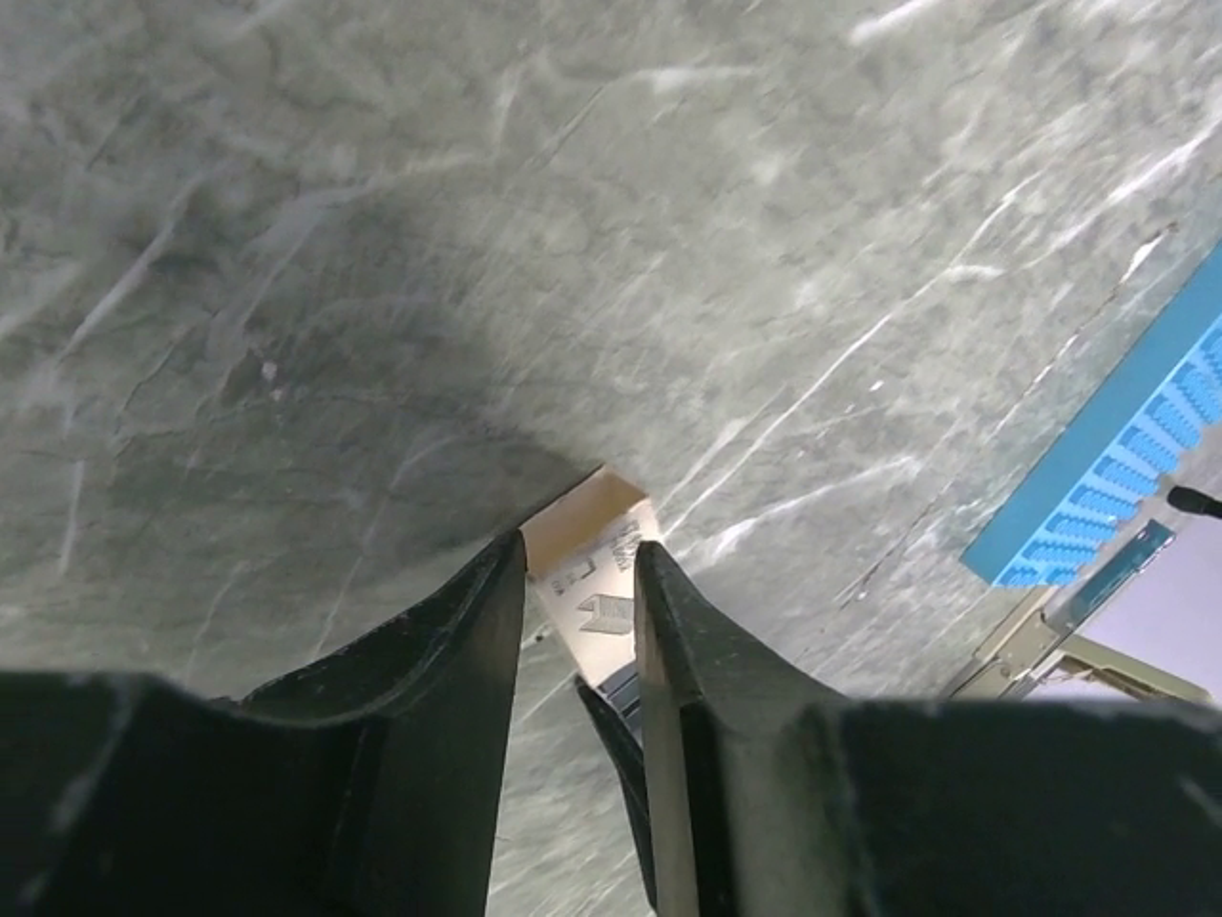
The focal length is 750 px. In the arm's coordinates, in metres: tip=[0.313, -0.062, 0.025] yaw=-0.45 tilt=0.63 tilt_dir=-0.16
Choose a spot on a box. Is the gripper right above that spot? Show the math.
Box: pixel (583, 535)
Where the gripper would land: (566, 538)
Error right in the picture ≈ 0.004 m
Error up in the picture ≈ 0.000 m
Picture right, in the arm's axes = (cos(yaw), sin(yaw)) = (cos(-0.45), sin(-0.45)) = (0.900, -0.435)
Picture up, in the arm's axes = (-sin(yaw), cos(yaw)) = (0.435, 0.900)
Move = error right · picture right + error up · picture up = 0.004 · (0.900, -0.435) + 0.000 · (0.435, 0.900) = (0.004, -0.002) m
New position = tip + move = (0.313, -0.062) + (0.004, -0.002) = (0.317, -0.064) m
Length of the move = √(0.004² + (-0.002)²) = 0.004 m
Lined up (within 0.02 m)? 0.004 < 0.02, so yes
